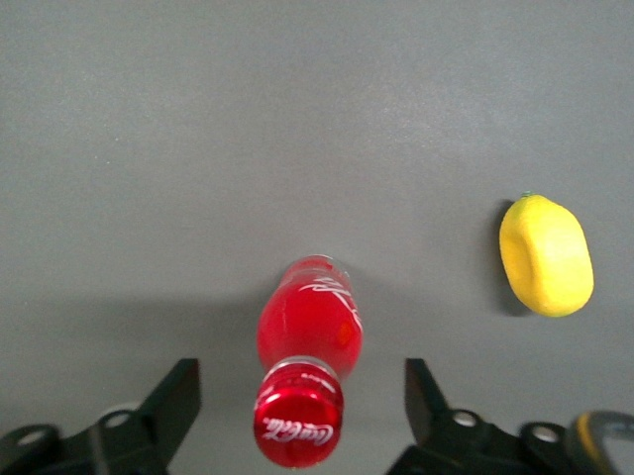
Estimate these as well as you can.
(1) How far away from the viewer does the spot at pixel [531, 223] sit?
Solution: 259 millimetres from the camera.
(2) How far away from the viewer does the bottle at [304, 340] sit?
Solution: 146 millimetres from the camera.
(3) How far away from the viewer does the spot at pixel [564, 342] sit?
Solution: 304 millimetres from the camera.
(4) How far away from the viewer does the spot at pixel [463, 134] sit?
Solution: 289 millimetres from the camera.
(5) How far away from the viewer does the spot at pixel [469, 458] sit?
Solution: 82 millimetres from the camera.
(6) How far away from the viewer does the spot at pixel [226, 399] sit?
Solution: 305 millimetres from the camera.
